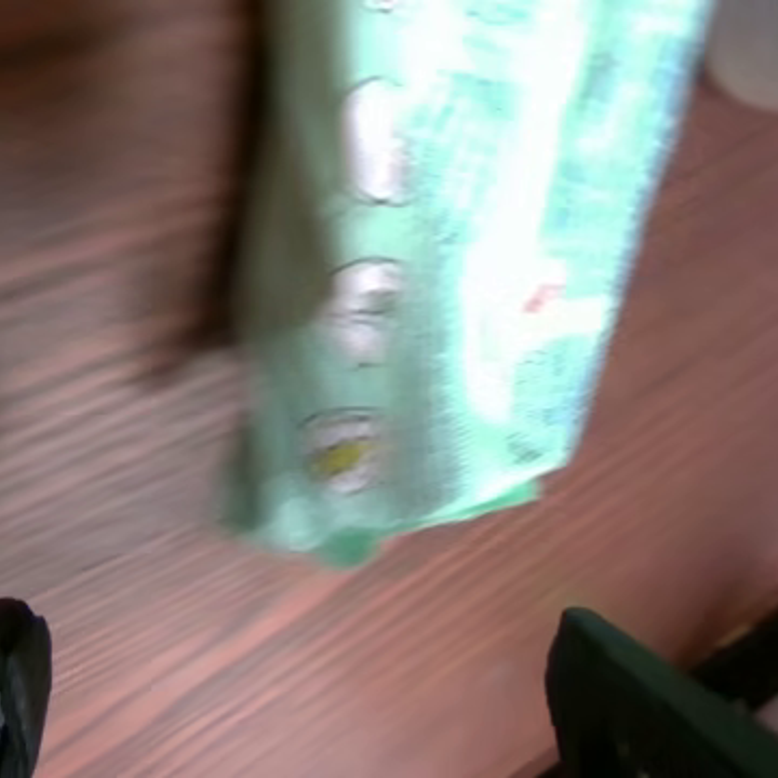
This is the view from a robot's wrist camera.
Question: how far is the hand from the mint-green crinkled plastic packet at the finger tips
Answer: The separation between the fingertips and the mint-green crinkled plastic packet measures 7.0 cm.

